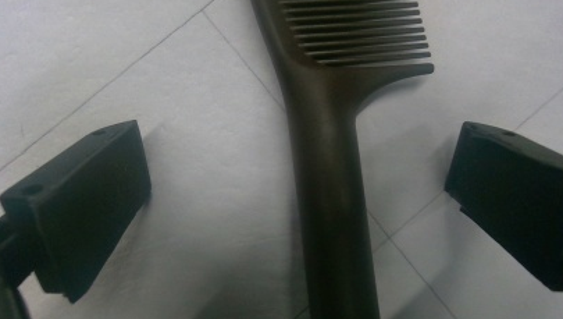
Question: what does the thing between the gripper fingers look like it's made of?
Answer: it looks like it's made of plastic.

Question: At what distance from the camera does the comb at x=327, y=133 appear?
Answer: About 81 mm.

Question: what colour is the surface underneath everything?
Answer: white or light grey

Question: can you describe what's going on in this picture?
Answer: a dark comb with a thick handle is lying on a pale surface marked with thin crossing lines. two black gripper fingers come in from the left and right, with the handle between them. the comb's teeth are near the top and its handle runs off the bottom of the view.

